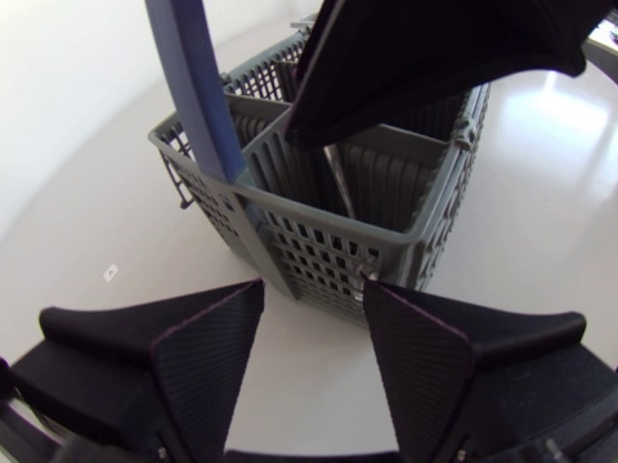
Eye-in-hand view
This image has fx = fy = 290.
Input: Tell me the distance between the camera and the spot at 103,185. (Unit: mm)
Output: 332 millimeters
Input: Tell me the distance between the camera and the spot at 233,32. (Unit: mm)
Output: 627 millimeters
Input: Tell me the distance between the camera and the spot at 394,160. (Unit: mm)
Output: 140 millimeters
Input: Tell me the distance between the camera and the spot at 197,265. (Unit: mm)
Output: 229 millimeters
